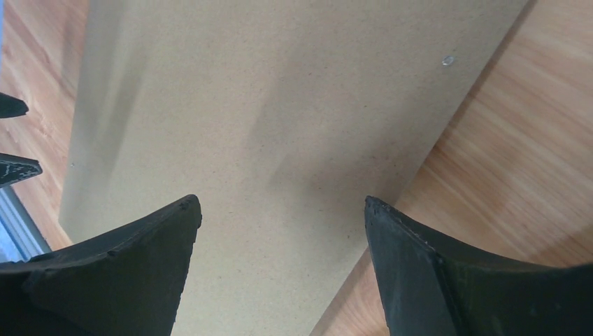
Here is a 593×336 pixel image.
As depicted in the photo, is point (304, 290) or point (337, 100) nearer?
point (337, 100)

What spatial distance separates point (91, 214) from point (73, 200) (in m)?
0.042

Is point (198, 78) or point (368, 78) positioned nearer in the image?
point (368, 78)

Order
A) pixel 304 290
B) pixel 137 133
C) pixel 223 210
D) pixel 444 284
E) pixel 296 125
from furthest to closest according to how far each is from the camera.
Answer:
pixel 137 133, pixel 223 210, pixel 304 290, pixel 296 125, pixel 444 284

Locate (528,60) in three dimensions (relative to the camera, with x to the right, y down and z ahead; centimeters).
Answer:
(9.8, -4.4, 12.3)

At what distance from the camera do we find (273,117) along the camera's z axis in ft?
0.629

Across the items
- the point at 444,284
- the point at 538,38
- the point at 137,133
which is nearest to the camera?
the point at 444,284

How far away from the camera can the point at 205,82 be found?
0.215m

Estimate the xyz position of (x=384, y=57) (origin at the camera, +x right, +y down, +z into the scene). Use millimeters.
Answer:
(46, -55, 152)

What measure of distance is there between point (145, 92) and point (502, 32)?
249 mm

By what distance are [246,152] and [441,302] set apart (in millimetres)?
158

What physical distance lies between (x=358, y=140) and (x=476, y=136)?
56 millimetres

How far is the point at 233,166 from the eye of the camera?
0.711 feet

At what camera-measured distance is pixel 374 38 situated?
0.152m

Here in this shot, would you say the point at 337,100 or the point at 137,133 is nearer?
the point at 337,100

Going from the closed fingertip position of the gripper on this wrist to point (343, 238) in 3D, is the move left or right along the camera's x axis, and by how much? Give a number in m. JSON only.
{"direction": "right", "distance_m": 0.036}

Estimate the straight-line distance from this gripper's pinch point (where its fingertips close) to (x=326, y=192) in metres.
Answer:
0.042

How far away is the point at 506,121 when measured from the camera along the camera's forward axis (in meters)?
0.131

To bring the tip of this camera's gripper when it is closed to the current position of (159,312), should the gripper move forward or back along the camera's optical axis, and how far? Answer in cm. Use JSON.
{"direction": "back", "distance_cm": 4.4}

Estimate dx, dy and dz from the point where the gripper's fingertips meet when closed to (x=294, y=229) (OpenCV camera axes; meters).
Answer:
(0.007, 0.024, 0.050)

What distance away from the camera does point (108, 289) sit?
0.077m

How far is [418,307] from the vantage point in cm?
8.6

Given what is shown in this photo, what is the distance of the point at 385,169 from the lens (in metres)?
0.162

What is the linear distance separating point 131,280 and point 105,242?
14 mm

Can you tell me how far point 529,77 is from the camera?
124 mm

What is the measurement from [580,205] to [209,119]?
0.211 m

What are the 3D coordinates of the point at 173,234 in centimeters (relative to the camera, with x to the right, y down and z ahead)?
(-4.7, 2.6, 11.7)
